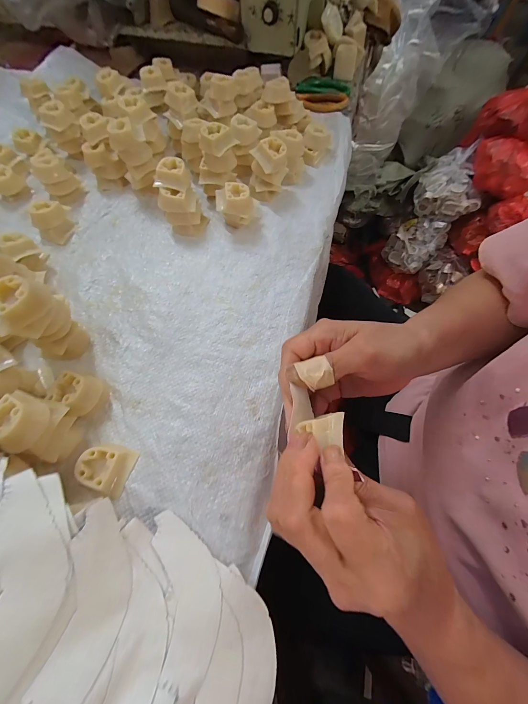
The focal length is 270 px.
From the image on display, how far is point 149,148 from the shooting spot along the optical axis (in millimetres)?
368

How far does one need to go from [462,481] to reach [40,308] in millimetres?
375

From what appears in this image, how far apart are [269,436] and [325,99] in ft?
1.995

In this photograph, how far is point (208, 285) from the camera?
1.077 feet

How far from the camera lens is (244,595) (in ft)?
0.654

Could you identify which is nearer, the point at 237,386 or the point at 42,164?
the point at 237,386

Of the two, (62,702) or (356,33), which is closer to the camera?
(62,702)

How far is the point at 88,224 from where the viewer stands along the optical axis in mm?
373

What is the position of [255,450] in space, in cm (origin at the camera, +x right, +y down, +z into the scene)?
(-0.8, 8.9, 24.7)

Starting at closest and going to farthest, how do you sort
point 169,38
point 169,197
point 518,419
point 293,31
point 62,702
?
1. point 62,702
2. point 518,419
3. point 169,197
4. point 293,31
5. point 169,38

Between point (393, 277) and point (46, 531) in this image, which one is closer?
point (46, 531)

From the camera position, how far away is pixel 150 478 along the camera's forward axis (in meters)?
0.237

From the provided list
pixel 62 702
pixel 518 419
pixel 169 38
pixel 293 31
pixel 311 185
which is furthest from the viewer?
pixel 169 38

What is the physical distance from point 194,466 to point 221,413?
1.98 inches

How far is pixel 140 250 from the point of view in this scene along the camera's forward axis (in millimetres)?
351

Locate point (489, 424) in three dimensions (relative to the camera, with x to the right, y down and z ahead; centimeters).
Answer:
(18.1, 5.8, 21.9)

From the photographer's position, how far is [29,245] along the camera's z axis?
318 millimetres

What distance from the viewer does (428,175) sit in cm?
100.6

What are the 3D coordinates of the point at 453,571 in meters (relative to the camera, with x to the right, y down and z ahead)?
(0.161, 0.187, 0.232)

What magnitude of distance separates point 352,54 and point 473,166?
0.668 m

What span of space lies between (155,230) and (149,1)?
1.734 feet

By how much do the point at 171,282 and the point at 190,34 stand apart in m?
0.552

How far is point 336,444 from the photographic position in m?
0.163
